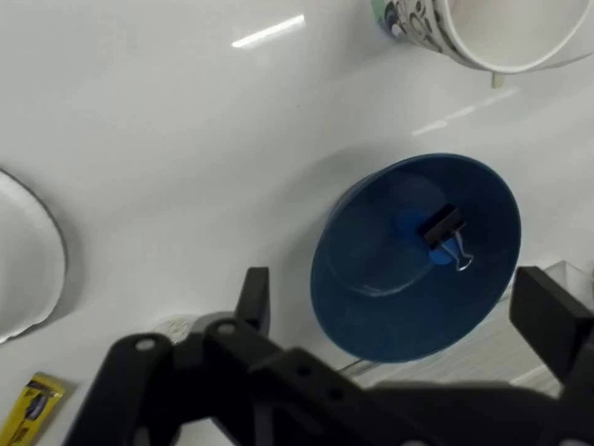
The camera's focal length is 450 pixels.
[request] Checking: how far is the counter at 175,112 from my camera right now in centimetres?
[reply] approx. 31.8 cm
[request] Estimate the distance between the camera and the bowl at 398,338. Use centimetres.
[reply] approx. 38.5 cm
[request] the surface at 206,168 vs the surface at 226,328, which is further away
[reply] the surface at 206,168
[request] Would you say the surface at 8,137 or the surface at 147,367 is farther from the camera?
[reply] the surface at 8,137
